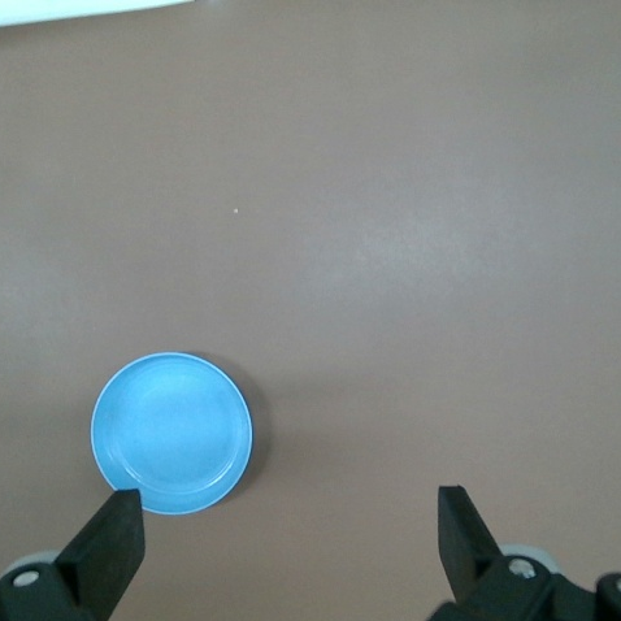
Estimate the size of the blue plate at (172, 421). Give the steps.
True span ~ 19.7 cm
Edge pixels: (91, 433), (251, 433)
Span in the image = 251 - 91 = 160 px
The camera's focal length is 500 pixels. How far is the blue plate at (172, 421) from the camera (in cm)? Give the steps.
Distance from the camera = focal length * true span / span in the image = 500 * 19.7 / 160 = 61.6 cm
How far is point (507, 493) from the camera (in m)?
0.620
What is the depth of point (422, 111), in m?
0.609
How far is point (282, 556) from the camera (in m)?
0.631
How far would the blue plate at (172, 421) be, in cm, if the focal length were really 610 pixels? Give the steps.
Distance from the camera = focal length * true span / span in the image = 610 * 19.7 / 160 = 75.1 cm
